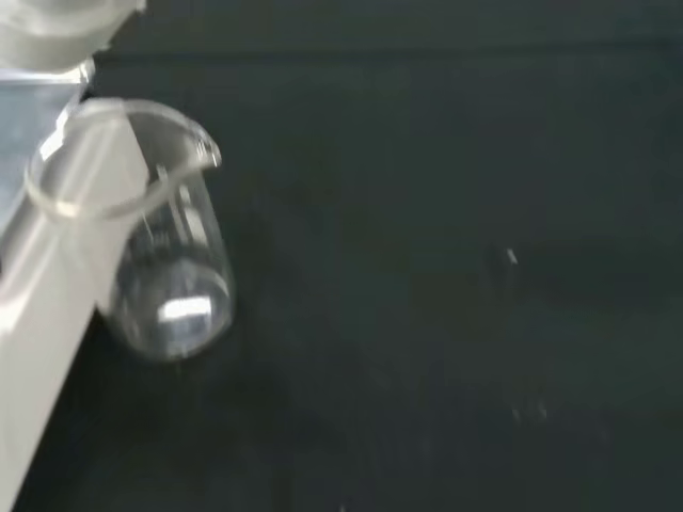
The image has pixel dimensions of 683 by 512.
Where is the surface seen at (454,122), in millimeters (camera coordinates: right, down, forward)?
(70, -86, 417)

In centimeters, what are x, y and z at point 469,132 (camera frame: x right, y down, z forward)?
(7.8, -7.8, 40.9)

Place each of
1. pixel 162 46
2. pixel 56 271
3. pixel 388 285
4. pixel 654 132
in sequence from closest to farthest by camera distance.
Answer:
pixel 56 271 → pixel 388 285 → pixel 654 132 → pixel 162 46

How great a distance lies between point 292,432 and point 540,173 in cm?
20.8

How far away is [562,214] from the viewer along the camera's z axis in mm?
357

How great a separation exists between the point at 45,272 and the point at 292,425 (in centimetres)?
12.4

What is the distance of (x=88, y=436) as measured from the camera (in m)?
0.293

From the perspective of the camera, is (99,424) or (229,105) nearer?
(99,424)

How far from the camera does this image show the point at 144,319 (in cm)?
30.9

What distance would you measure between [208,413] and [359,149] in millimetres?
190

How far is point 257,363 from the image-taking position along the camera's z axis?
311 millimetres

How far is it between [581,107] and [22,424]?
1.171 feet

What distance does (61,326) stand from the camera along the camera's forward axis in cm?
28.6

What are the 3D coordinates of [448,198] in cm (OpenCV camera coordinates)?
(5.9, -3.3, 37.2)

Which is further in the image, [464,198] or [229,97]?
[229,97]

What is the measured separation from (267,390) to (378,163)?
0.163m

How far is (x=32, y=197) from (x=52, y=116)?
55mm

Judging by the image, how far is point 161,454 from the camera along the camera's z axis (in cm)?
28.4

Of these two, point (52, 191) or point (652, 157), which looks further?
point (652, 157)

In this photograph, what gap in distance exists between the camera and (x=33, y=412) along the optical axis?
26.7 centimetres

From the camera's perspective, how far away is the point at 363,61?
46.9 centimetres

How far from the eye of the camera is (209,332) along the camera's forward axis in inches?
12.54

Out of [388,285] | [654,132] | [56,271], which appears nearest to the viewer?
[56,271]
